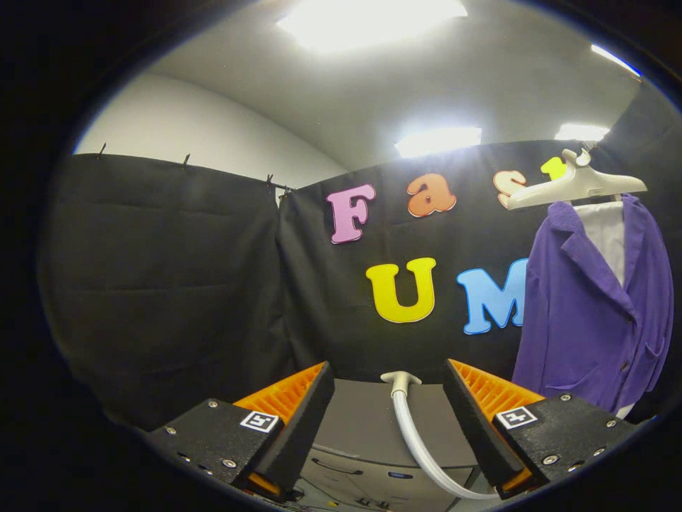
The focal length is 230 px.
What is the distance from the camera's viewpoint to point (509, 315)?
706 millimetres

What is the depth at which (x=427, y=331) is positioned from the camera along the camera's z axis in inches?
33.62

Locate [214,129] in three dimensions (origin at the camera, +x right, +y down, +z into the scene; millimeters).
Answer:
(-910, -970, 1170)

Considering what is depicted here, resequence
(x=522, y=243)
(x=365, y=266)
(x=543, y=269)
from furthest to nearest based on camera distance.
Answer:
(x=365, y=266)
(x=522, y=243)
(x=543, y=269)

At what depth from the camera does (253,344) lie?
922 millimetres

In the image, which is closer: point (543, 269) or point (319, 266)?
point (543, 269)

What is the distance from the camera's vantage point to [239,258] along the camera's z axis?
0.965m

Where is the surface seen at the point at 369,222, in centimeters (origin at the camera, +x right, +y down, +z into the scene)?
(12.6, -17.4, 103.0)

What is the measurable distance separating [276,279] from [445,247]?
0.780 meters

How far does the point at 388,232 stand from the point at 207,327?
2.902 feet

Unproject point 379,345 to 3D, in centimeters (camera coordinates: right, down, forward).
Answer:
(15.5, 44.2, 92.9)

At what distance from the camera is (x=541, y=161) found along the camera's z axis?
2.273ft

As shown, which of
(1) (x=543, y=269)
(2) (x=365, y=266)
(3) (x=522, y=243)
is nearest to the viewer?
(1) (x=543, y=269)

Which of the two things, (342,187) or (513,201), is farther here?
(342,187)

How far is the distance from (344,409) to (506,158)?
1251 millimetres

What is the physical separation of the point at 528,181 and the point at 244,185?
1.331 meters

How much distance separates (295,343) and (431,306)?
66.6 cm

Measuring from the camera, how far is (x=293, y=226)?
3.751ft

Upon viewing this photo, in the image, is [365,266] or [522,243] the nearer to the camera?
[522,243]

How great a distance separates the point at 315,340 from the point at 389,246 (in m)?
0.603

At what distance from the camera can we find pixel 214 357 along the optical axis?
29.54 inches

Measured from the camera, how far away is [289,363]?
3.319ft

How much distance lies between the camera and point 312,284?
1054mm
